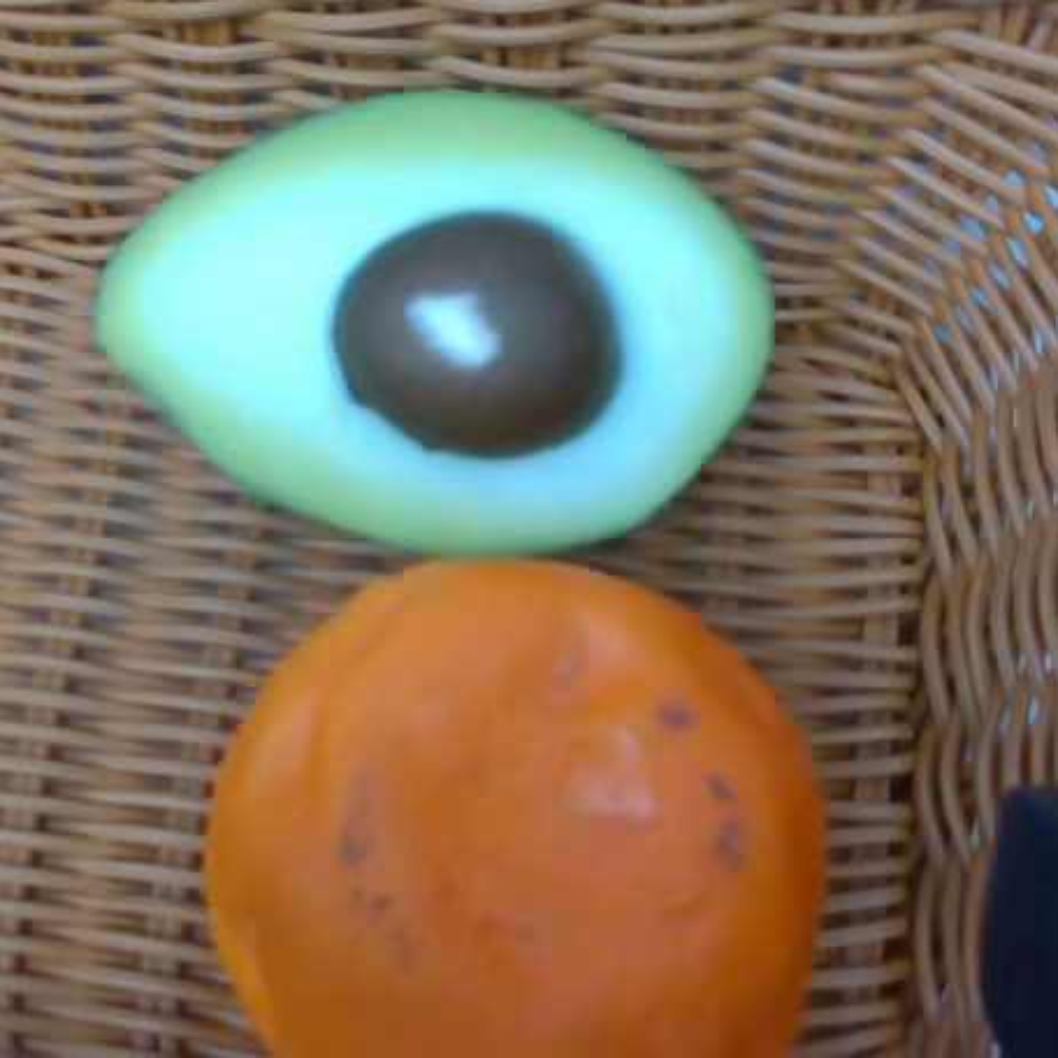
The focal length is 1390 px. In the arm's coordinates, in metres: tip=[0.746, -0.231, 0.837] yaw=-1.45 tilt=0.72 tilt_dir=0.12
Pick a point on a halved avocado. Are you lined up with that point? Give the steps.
Halved avocado: pixel (439, 319)
Going straight down, the gripper lands at: (445, 896)
Offset right in the image ~ 0.000 m
Offset up in the image ~ 0.070 m
Image right, in the arm's axes = (cos(yaw), sin(yaw)) = (cos(-1.45), sin(-1.45)) = (0.121, -0.993)
Image up, in the arm's axes = (-sin(yaw), cos(yaw)) = (0.993, 0.121)
Move = offset right * image right + offset up * image up = 0.000 * (0.121, -0.993) + 0.070 * (0.993, 0.121) = (0.070, 0.008) m
Goal = tip + move = (0.746, -0.231) + (0.070, 0.008) = (0.816, -0.223) m
Length of the move = sqrt(0.070**2 + 0.008**2) = 0.070 m
Lined up (within 0.02 m)? 0.070 >= 0.02, so no
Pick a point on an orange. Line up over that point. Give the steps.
Orange: pixel (520, 815)
Going straight down, the gripper lands at: (445, 896)
Offset right in the image ~ 0.009 m
Offset up in the image ~ 0.008 m
Image right, in the arm's axes = (cos(yaw), sin(yaw)) = (cos(-1.45), sin(-1.45)) = (0.121, -0.993)
Image up, in the arm's axes = (-sin(yaw), cos(yaw)) = (0.993, 0.121)
Move = offset right * image right + offset up * image up = 0.009 * (0.121, -0.993) + 0.008 * (0.993, 0.121) = (0.009, -0.008) m
Goal = tip + move = (0.746, -0.231) + (0.009, -0.008) = (0.755, -0.239) m
Length of the move = sqrt(0.009**2 + (-0.008)**2) = 0.012 m
Already lined up (within 0.02 m)? 0.012 < 0.02, so yes
